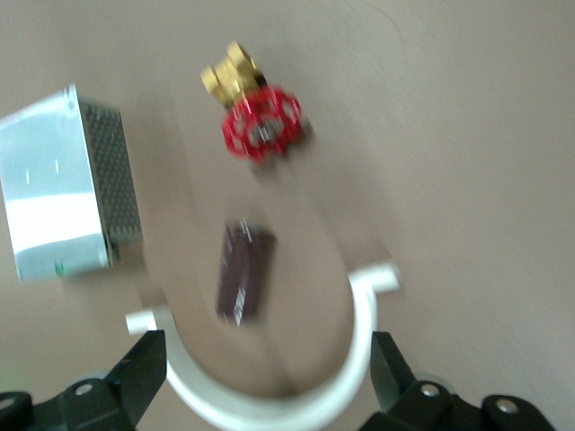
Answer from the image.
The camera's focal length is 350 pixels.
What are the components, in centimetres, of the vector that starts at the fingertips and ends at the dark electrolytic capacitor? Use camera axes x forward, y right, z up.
(6.3, -1.7, 4.7)
